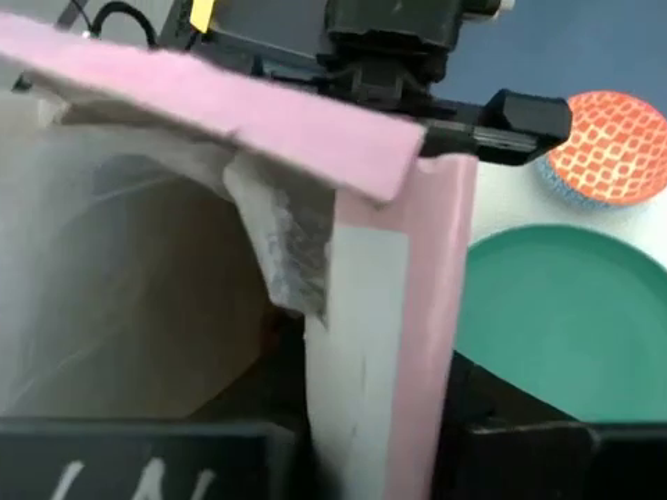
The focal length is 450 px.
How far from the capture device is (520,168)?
500 mm

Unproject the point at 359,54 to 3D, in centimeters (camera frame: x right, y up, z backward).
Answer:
(1.1, 8.8, -20.5)

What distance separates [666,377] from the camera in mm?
410

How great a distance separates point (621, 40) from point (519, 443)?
2.149 ft

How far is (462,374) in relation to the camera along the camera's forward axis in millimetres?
72

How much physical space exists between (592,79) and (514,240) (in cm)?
24.1

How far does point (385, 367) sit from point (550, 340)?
43.3cm

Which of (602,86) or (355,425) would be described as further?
(602,86)

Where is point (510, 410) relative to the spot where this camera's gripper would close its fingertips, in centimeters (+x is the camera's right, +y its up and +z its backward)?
(2.0, -0.1, 4.9)

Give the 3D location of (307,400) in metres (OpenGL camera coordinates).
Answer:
(-0.004, -0.022, -0.064)

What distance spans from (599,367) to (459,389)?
43.3cm

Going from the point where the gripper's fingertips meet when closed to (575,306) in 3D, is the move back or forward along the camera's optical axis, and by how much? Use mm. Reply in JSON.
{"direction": "forward", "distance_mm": 335}

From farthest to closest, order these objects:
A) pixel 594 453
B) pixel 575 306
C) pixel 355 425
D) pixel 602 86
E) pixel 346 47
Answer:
pixel 602 86, pixel 575 306, pixel 346 47, pixel 355 425, pixel 594 453

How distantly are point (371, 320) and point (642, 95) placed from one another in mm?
610

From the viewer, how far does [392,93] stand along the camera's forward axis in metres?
0.220

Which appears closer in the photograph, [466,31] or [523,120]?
[523,120]

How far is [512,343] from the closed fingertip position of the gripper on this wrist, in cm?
37.1

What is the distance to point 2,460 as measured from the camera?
0.033m

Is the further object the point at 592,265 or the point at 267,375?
the point at 592,265

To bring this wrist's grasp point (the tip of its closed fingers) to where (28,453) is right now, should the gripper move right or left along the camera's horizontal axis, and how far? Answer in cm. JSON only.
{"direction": "left", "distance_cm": 2.7}

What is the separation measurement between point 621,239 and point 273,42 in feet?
1.407

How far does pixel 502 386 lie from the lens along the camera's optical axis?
0.225ft

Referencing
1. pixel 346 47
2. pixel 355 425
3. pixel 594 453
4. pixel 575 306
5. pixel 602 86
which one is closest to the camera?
pixel 594 453

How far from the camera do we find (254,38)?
0.514 m

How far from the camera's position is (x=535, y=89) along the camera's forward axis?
0.534m

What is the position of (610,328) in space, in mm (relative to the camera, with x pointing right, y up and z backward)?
(259, -74, -435)

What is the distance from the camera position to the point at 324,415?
0.064 metres
